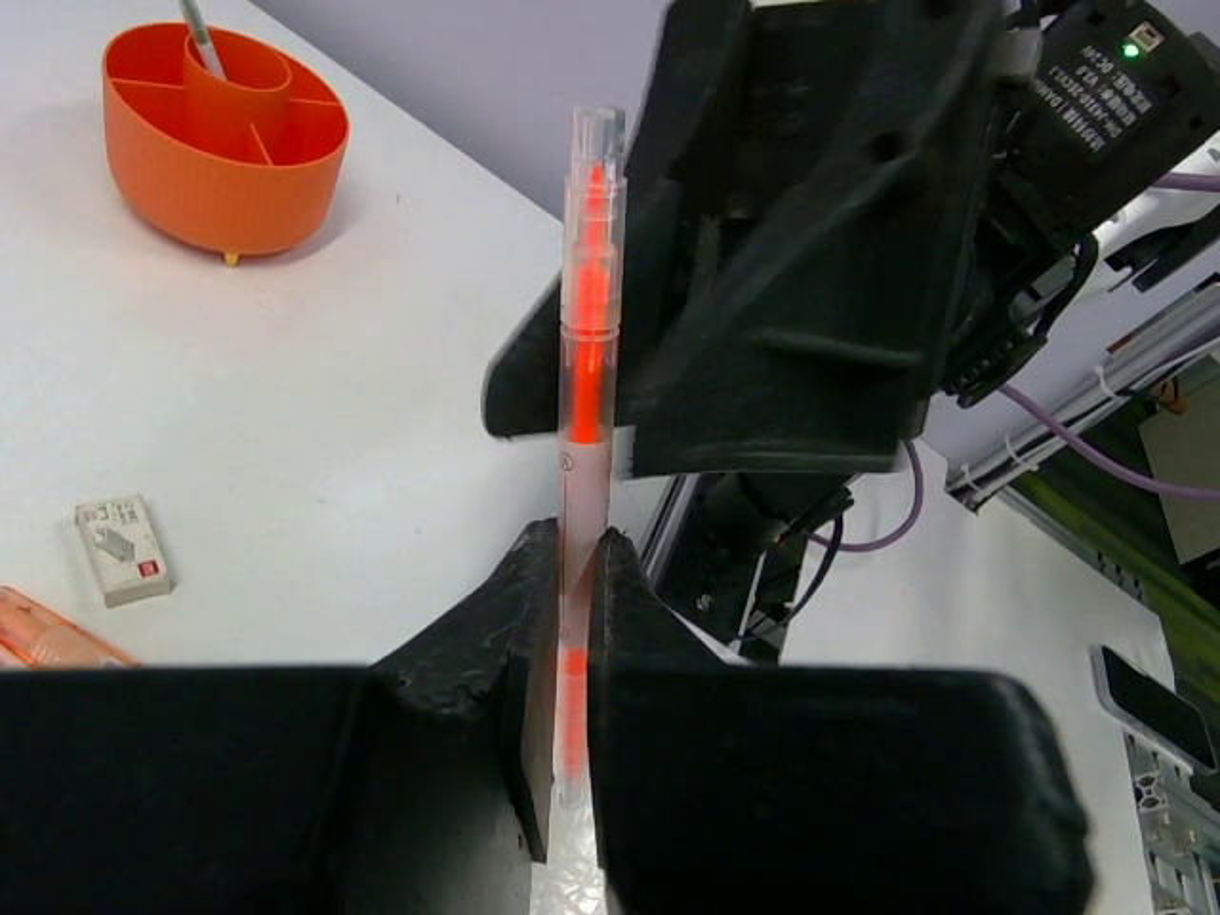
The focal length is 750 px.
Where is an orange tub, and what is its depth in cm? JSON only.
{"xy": [225, 162], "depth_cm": 45.6}
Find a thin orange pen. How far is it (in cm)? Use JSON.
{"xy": [595, 214], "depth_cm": 11.3}
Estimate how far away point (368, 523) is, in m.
0.47
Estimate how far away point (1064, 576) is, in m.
0.83
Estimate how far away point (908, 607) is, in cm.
67.3
